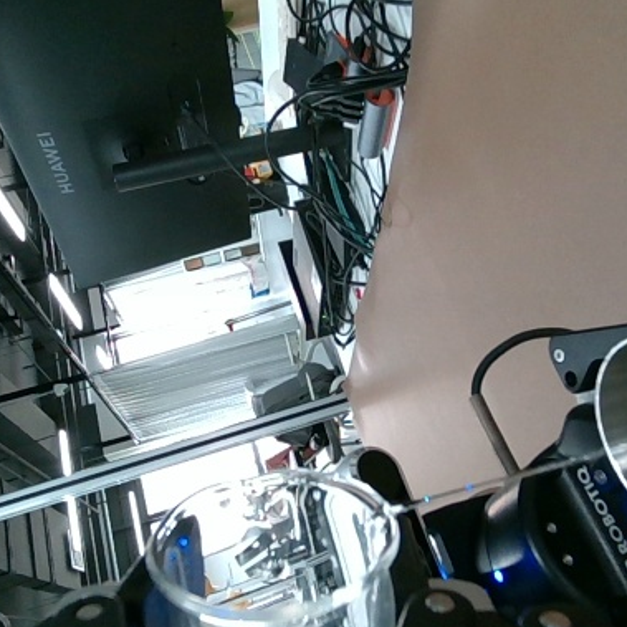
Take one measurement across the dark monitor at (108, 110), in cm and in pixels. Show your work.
Real size ≈ 30.9 cm
Endpoints: (2, 128), (232, 89)
Apparent size = √((232 - 2)² + (128 - 89)²) = 233 px
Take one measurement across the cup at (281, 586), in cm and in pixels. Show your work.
Real size ≈ 4.6 cm
Endpoints: (159, 588), (391, 586)
Apparent size = √((391 - 159)² + (588 - 586)²) = 232 px
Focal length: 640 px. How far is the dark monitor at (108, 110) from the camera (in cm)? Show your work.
Depth = focal length · real size / apparent size = 640 · 30.9 / 233 = 84.9 cm
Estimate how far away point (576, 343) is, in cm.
24.5
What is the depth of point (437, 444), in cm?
85.1
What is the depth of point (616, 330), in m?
0.216
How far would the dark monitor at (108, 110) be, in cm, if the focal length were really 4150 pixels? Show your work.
Depth = focal length · real size / apparent size = 4150 · 30.9 / 233 = 550.4 cm
